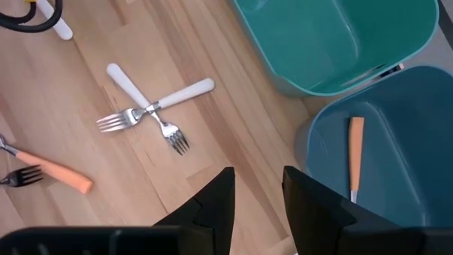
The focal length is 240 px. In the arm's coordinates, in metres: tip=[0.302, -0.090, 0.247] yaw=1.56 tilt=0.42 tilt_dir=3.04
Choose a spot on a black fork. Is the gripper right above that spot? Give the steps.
Black fork: at (20, 177)
Spot straight below the gripper: (239, 157)
Gap right in the image ≈ -0.308 m
Gap up in the image ≈ -0.027 m
Image right, in the arm's axes = (cos(yaw), sin(yaw)) = (cos(1.56), sin(1.56)) = (0.011, 1.000)
Image up, in the arm's axes = (-sin(yaw), cos(yaw)) = (-1.000, 0.011)
Move = gap right × image right + gap up × image up = -0.308 × (0.011, 1.000) + (-0.027) × (-1.000, 0.011) = (0.024, -0.308) m
New position = tip + move = (0.302, -0.090) + (0.024, -0.308) = (0.326, -0.398) m
Distance to move = √(0.024² + (-0.308)²) = 0.309 m
Lined up (within 0.02 m)? 0.309 ≥ 0.02, so no
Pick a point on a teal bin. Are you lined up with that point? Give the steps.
Teal bin: at (329, 40)
Spot straight below the gripper: (239, 157)
Gap right in the image ≈ 0.138 m
Gap up in the image ≈ 0.178 m
Image right, in the arm's axes = (cos(yaw), sin(yaw)) = (cos(1.56), sin(1.56)) = (0.011, 1.000)
Image up, in the arm's axes = (-sin(yaw), cos(yaw)) = (-1.000, 0.011)
Move = gap right × image right + gap up × image up = 0.138 × (0.011, 1.000) + 0.178 × (-1.000, 0.011) = (-0.176, 0.140) m
New position = tip + move = (0.302, -0.090) + (-0.176, 0.140) = (0.126, 0.050) m
Distance to move = √((-0.176)² + 0.140²) = 0.225 m
Lined up (within 0.02 m)? 0.225 ≥ 0.02, so no
